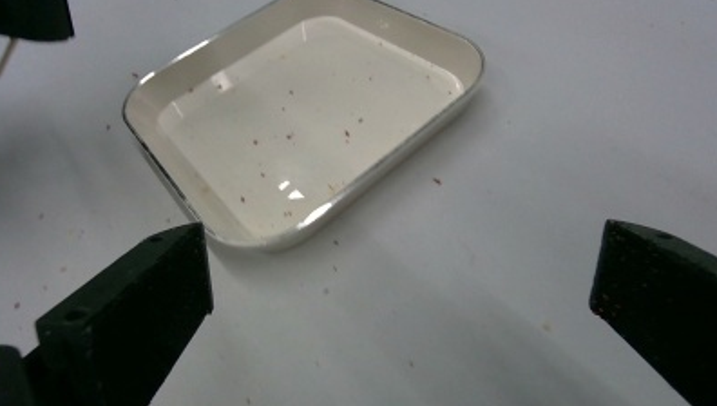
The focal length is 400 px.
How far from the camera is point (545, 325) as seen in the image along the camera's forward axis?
128 mm

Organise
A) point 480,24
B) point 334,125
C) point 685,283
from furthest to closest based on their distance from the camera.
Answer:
1. point 480,24
2. point 334,125
3. point 685,283

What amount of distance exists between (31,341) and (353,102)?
6.80 inches

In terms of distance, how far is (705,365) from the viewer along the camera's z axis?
0.209 feet

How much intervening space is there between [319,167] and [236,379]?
0.09 metres

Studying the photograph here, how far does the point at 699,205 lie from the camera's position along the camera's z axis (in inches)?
5.60

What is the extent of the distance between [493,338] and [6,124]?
313mm

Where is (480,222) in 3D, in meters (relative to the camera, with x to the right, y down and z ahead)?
(0.048, 0.007, 0.154)

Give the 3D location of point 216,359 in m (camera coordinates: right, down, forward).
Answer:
(-0.051, 0.056, 0.141)

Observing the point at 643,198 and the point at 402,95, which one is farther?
the point at 402,95

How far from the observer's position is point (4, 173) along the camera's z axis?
226 millimetres

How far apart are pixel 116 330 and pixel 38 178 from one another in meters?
0.21

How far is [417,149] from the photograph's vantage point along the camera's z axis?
0.18 meters

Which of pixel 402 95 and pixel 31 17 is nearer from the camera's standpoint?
pixel 31 17

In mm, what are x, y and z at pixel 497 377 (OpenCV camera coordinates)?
(43, 55, 122)

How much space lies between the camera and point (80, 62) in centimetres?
28.6

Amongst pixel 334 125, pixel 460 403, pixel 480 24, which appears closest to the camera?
pixel 460 403

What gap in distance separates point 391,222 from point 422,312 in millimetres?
40

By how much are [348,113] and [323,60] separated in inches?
1.98

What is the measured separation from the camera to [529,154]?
169 mm

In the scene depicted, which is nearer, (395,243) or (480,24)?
(395,243)

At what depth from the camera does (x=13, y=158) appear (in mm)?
232

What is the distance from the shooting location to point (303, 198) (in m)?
0.17
